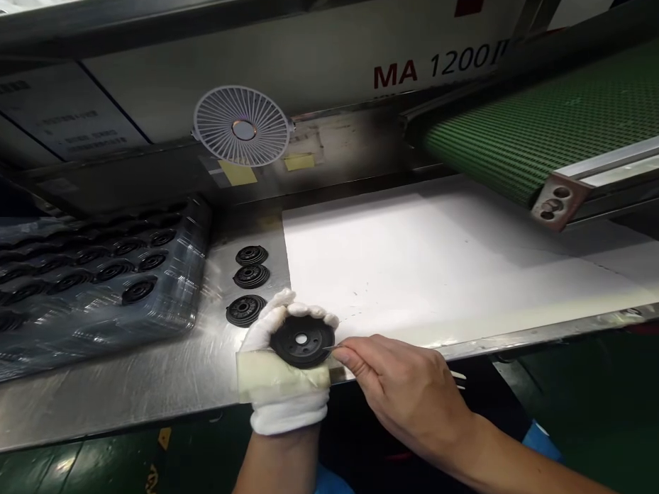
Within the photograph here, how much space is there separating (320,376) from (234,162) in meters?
0.438

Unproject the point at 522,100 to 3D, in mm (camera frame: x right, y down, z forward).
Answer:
(267, -270, 308)

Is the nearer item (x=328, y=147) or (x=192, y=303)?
(x=192, y=303)

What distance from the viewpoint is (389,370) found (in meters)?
0.183

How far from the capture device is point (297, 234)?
1.603 ft

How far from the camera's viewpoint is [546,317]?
293 millimetres

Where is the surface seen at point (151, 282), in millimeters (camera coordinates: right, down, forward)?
(-281, 74, 344)

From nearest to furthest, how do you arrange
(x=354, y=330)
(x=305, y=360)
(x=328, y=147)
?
(x=305, y=360) → (x=354, y=330) → (x=328, y=147)

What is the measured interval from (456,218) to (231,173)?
0.537 meters

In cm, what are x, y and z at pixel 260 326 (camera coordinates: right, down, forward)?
(-6.5, 9.7, 20.7)

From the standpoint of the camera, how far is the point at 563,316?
29.1 cm

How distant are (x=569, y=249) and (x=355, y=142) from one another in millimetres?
513

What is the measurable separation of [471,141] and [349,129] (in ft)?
1.030

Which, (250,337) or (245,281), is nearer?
(250,337)

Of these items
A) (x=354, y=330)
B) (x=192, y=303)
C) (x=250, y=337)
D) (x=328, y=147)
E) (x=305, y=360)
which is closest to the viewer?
(x=250, y=337)

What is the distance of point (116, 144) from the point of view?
486 millimetres

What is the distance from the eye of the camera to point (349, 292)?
1.171 ft

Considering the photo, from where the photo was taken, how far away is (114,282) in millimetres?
358

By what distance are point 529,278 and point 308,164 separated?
0.535m

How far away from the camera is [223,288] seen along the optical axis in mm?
482

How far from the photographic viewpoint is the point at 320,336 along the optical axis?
24.1 centimetres

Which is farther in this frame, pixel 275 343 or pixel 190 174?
pixel 190 174

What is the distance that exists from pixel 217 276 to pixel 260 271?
6.00 inches
